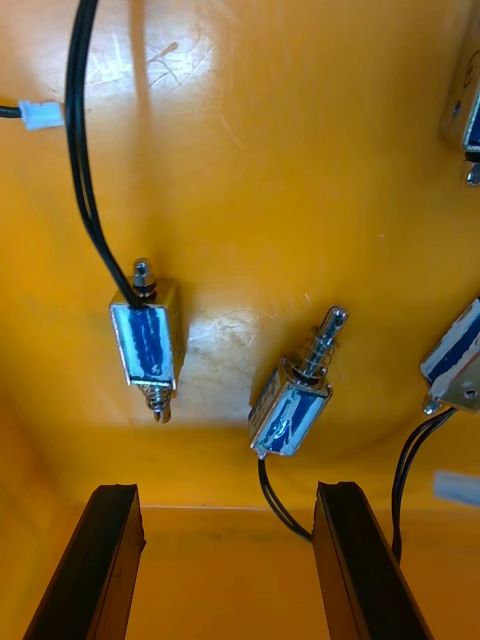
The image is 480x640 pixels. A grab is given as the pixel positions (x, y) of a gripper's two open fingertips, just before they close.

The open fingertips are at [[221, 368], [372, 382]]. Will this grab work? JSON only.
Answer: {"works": true}

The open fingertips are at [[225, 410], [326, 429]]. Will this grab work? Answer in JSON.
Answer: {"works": true}

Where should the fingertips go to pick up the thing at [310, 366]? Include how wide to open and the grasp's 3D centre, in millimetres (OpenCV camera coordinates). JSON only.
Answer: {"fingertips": [[218, 424], [336, 432]], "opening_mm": 41, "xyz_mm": [16, 41, 136]}

